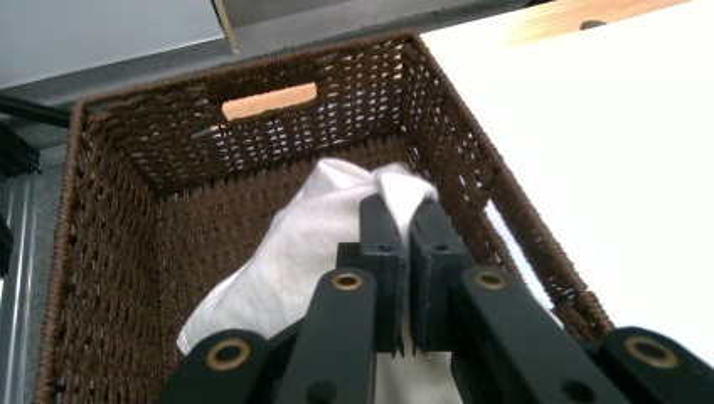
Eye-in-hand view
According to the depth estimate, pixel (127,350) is 0.227 m from the camera.
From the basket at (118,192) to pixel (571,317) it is 0.312 m.
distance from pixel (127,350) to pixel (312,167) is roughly 0.213 m
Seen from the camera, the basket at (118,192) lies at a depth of 0.272 m.
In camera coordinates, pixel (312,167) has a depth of 0.364 m.
